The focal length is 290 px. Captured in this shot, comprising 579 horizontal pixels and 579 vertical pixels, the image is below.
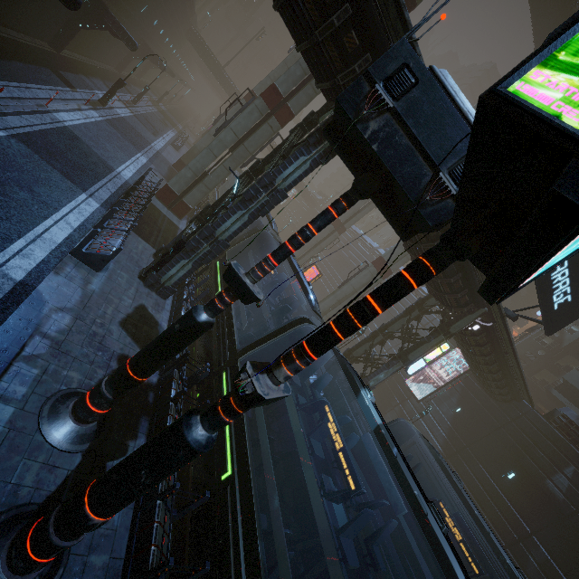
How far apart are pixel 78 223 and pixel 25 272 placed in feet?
12.3

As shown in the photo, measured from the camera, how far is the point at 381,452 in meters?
12.5

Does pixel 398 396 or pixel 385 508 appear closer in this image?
pixel 385 508

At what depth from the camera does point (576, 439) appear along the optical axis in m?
21.1

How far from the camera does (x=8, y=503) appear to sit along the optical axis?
473 cm

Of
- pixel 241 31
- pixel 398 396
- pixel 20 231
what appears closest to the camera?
pixel 20 231

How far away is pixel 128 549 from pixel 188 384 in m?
4.27

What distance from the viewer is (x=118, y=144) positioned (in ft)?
64.2

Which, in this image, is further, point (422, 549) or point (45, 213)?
point (422, 549)

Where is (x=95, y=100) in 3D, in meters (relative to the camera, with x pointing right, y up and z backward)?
(-14.36, 13.96, -21.42)

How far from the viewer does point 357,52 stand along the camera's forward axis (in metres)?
8.83

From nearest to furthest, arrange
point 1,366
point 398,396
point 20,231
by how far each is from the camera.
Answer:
point 1,366, point 20,231, point 398,396

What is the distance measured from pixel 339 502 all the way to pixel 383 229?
72.2 m

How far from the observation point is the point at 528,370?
3469cm

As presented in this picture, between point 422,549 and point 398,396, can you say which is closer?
point 422,549

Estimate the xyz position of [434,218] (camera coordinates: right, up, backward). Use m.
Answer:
(2.30, 1.13, -4.59)

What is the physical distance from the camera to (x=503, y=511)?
20750 mm

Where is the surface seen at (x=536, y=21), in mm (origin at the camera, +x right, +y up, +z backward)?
(28181, 30663, -33094)

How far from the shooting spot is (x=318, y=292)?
48.9 m

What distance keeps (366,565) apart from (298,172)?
11.2 meters

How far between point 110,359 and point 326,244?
30.2 metres

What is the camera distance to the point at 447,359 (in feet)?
96.8

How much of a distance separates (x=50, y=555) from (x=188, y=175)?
18670 millimetres
